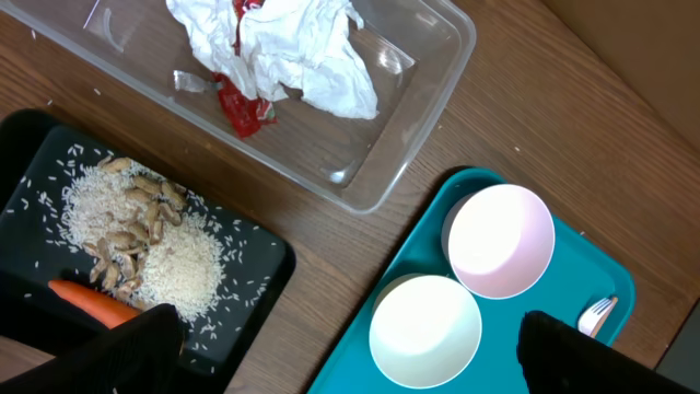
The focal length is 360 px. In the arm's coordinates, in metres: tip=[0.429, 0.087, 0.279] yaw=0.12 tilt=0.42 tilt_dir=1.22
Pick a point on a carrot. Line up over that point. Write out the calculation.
Carrot: pixel (113, 312)
Going straight down, the gripper lands at: (296, 205)
Offset right in the image ~ -0.175 m
Offset up in the image ~ -0.098 m
Image right, in the arm's axes = (cos(yaw), sin(yaw)) = (cos(0.12), sin(0.12)) = (0.993, 0.120)
Image up, in the arm's axes = (-sin(yaw), cos(yaw)) = (-0.120, 0.993)
Move = offset right * image right + offset up * image up = -0.175 * (0.993, 0.120) + (-0.098) * (-0.120, 0.993) = (-0.162, -0.118) m
New position = tip + move = (0.429, 0.087) + (-0.162, -0.118) = (0.267, -0.031) m
Length of the move = sqrt((-0.162)**2 + (-0.118)**2) = 0.200 m
Lined up already (within 0.02 m)? 0.200 >= 0.02, so no
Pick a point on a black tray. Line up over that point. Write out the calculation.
Black tray: pixel (42, 323)
Going straight down, the gripper lands at: (296, 205)
Offset right in the image ~ -0.236 m
Offset up in the image ~ -0.105 m
Image right, in the arm's axes = (cos(yaw), sin(yaw)) = (cos(0.12), sin(0.12)) = (0.993, 0.120)
Image up, in the arm's axes = (-sin(yaw), cos(yaw)) = (-0.120, 0.993)
Move = offset right * image right + offset up * image up = -0.236 * (0.993, 0.120) + (-0.105) * (-0.120, 0.993) = (-0.222, -0.133) m
New position = tip + move = (0.429, 0.087) + (-0.222, -0.133) = (0.207, -0.046) m
Length of the move = sqrt((-0.222)**2 + (-0.133)**2) = 0.259 m
Lined up already (within 0.02 m)? 0.259 >= 0.02, so no
